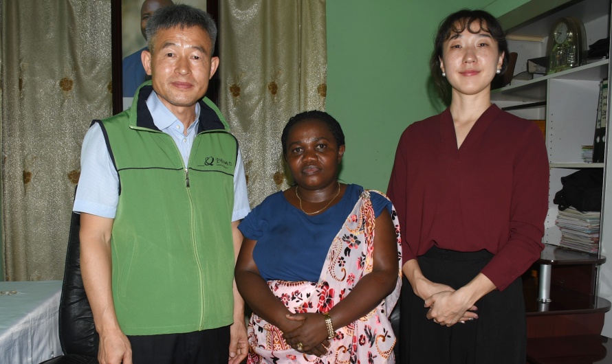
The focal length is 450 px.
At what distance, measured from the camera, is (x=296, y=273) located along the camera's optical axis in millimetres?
1444

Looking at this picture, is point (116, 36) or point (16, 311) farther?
point (116, 36)

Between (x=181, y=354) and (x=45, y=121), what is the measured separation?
7.03ft

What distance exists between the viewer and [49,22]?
9.09 ft

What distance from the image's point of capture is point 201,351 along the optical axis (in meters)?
1.32

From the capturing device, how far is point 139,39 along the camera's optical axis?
2793mm

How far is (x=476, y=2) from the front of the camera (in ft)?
10.2

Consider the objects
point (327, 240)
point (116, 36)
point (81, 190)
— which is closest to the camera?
point (81, 190)

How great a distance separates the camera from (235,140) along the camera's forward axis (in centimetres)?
155

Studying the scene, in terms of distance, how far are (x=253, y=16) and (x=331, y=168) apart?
1.80 metres

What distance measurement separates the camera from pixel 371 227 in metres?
1.44

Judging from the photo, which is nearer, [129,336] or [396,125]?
[129,336]

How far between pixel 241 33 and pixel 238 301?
196 centimetres

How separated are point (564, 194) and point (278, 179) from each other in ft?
5.48

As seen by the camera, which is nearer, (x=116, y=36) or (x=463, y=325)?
(x=463, y=325)

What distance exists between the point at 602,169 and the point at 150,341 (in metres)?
2.30

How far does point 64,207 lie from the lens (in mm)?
2818

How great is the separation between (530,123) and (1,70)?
2.92 meters

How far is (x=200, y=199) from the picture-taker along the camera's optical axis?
132 centimetres

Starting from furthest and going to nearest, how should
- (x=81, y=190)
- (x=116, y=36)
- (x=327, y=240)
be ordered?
1. (x=116, y=36)
2. (x=327, y=240)
3. (x=81, y=190)

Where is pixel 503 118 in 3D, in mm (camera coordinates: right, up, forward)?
(619, 199, 1405)

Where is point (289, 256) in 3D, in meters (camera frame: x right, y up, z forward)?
(-0.05, -0.24, 1.44)

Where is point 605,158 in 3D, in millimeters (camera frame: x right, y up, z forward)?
(1375, 106, 2062)
